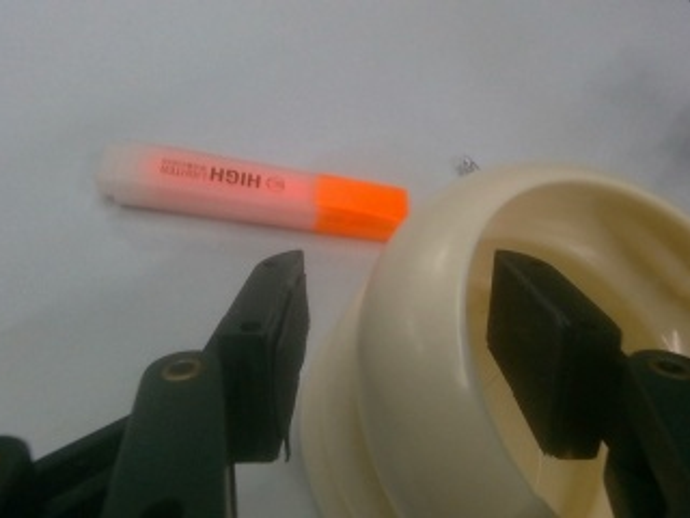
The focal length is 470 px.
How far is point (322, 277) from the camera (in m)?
0.187
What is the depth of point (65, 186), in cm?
17.4
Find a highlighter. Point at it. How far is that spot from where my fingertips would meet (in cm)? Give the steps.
Where the fingertips would meet: pixel (394, 290), depth ~ 11.4 cm
Highlighter: pixel (253, 193), depth ~ 18.1 cm
Forward = object depth - fingertip depth = 18.1 - 11.4 = 6.7 cm
Right of the fingertips ~ -4.9 cm
Down from the fingertips ~ -3.3 cm
Distance = sqrt(forward**2 + right**2 + down**2) = sqrt(6.7**2 + (-4.9)**2 + (-3.3)**2) = 8.9 cm
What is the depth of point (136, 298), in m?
0.163
